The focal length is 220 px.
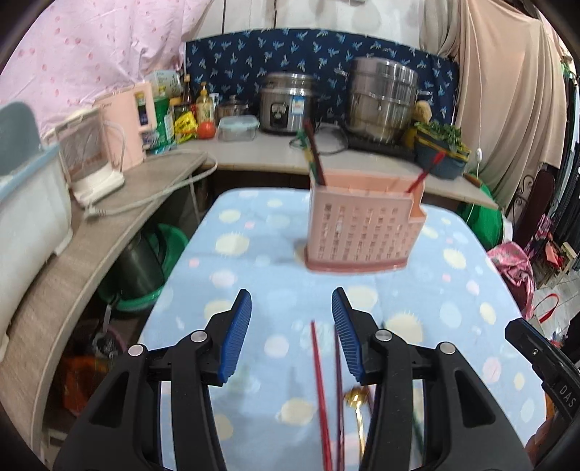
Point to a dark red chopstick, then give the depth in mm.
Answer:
(315,155), 233 mm

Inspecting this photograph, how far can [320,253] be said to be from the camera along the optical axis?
32.9 cm

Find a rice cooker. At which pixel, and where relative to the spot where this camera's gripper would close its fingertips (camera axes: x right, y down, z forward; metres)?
[286, 105], offset (-0.015, -0.515, 0.595)

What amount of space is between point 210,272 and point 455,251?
19.47 inches

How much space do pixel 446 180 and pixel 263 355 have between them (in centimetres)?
82.1

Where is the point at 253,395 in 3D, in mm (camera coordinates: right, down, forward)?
(-41, 177, 197)

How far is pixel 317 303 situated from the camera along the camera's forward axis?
11.86 inches

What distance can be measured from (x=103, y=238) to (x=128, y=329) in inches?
13.20

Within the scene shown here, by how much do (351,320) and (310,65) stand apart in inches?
44.28

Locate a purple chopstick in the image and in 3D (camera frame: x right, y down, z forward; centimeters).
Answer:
[339, 398], at (5.4, 18.3, 19.6)

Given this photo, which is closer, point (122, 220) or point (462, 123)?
point (122, 220)

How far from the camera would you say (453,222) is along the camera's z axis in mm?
489

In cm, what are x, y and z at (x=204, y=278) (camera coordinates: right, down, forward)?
(-13.3, 6.7, 32.5)

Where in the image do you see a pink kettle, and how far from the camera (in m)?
(127,119), 0.428 m

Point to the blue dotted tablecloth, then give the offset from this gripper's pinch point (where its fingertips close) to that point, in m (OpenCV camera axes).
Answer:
[253, 253], offset (-0.062, -0.003, 0.244)

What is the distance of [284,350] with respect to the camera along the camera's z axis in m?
0.245

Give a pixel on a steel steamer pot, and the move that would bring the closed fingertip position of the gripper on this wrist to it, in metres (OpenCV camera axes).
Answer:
(380, 98), offset (0.303, -0.496, 0.472)

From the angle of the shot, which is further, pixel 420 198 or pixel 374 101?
pixel 374 101

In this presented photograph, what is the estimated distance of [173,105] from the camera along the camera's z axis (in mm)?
750

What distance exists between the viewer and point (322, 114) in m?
1.025

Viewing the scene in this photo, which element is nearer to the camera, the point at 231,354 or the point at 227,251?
the point at 231,354

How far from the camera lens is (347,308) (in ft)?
0.325

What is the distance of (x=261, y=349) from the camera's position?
0.244 meters
